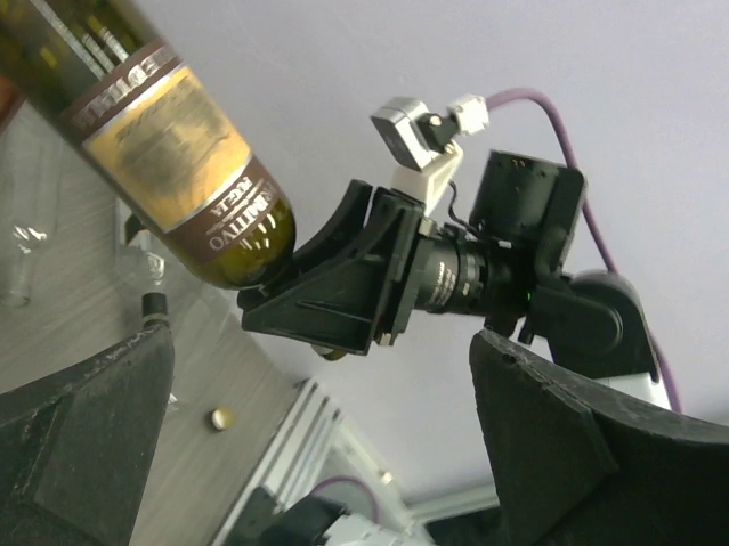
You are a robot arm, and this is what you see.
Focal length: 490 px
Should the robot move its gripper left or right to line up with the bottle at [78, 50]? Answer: Left.
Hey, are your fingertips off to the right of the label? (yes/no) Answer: Yes.
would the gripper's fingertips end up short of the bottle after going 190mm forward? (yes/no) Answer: No.
